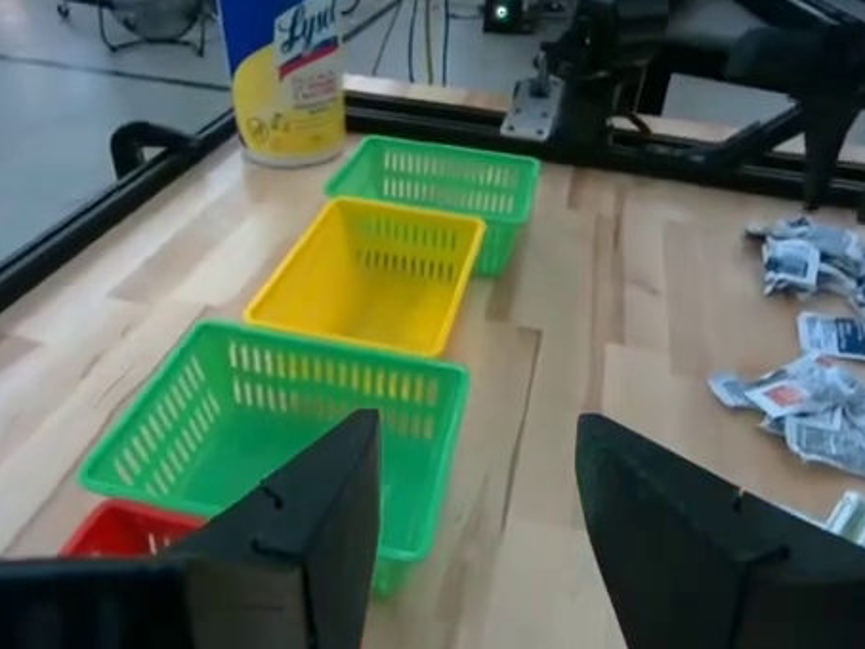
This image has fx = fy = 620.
[request] Along the direction of approach, how far does the white packet at (x=837, y=336) lie ahead of the tips? I need it in millimetres. A rough figure will do. Don't use digits.
[reply] three hundred thirteen millimetres
[request] Give the horizontal offset in the image from the fingertips to the white packet at (x=837, y=336). I need it in millimetres. A rough figure will do. Don't use digits.
[reply] right by two hundred seventy-nine millimetres
